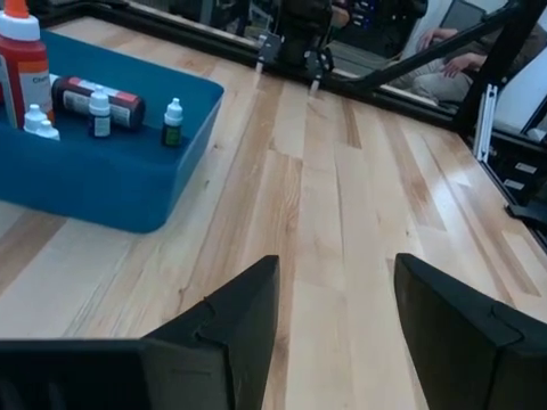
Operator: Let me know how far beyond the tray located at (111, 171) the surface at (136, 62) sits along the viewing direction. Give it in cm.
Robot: 13.1cm.
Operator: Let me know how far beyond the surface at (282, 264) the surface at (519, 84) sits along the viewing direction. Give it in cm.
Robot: 228.4cm.
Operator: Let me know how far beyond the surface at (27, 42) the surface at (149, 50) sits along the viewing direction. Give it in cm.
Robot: 31.3cm.
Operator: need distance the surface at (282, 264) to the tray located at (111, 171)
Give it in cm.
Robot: 14.4cm.
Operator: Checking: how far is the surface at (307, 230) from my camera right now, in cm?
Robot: 34.8cm.
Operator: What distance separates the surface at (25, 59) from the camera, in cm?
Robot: 31.4cm.
